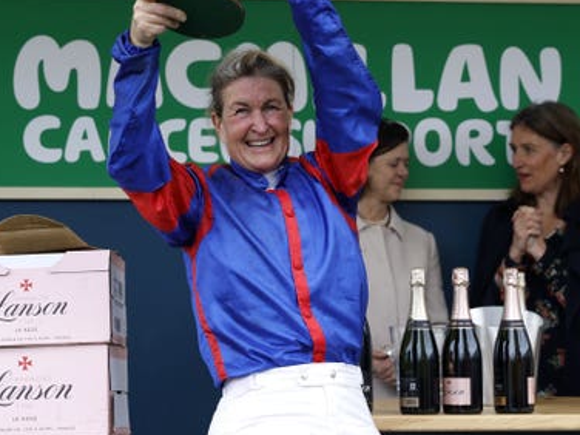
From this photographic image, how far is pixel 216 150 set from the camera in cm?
541

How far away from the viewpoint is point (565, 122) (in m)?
5.22

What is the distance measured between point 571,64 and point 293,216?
2.88 metres

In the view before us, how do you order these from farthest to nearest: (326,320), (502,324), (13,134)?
1. (13,134)
2. (502,324)
3. (326,320)

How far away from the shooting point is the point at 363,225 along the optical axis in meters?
5.27

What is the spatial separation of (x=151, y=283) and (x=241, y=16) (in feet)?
8.33

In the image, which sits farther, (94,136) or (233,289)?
(94,136)

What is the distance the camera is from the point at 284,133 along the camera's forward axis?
3.17m

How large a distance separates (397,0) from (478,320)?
1.99 meters

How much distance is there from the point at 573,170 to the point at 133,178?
257 cm

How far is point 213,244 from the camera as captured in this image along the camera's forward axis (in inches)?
120

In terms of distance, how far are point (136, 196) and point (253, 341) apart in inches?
15.6

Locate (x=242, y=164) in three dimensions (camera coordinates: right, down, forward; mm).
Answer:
(-102, -115, 3160)

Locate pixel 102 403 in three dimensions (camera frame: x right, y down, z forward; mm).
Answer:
(-416, 413, 3250)

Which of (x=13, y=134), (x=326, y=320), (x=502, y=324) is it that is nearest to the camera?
(x=326, y=320)

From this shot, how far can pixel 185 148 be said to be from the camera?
541cm

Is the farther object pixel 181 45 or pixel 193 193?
pixel 181 45

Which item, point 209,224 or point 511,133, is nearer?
point 209,224

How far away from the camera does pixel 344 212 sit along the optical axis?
10.4ft

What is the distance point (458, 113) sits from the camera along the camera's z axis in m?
5.61

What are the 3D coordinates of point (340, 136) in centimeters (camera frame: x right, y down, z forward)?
(11, -17, 311)

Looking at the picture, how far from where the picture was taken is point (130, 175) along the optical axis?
301 cm

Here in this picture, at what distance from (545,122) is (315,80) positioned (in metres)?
2.29
